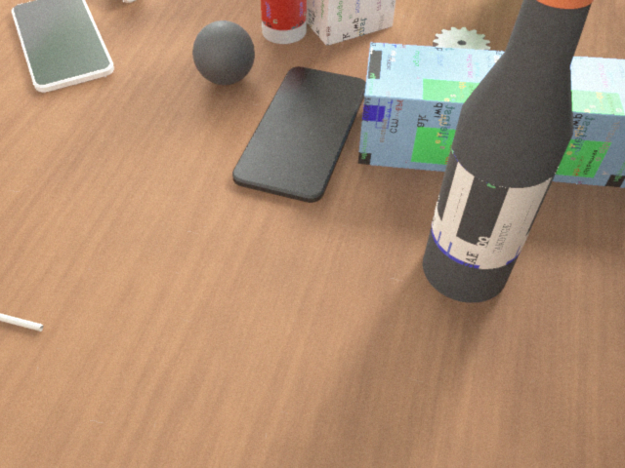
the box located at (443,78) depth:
48.2 centimetres
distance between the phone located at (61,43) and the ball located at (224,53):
18.9 centimetres
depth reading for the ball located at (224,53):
54.5 centimetres
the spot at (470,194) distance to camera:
36.6 centimetres
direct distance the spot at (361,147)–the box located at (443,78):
8.1 centimetres
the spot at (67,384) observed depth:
39.4 centimetres
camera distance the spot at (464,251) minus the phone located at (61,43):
-21.3 centimetres
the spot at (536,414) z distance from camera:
38.9 centimetres
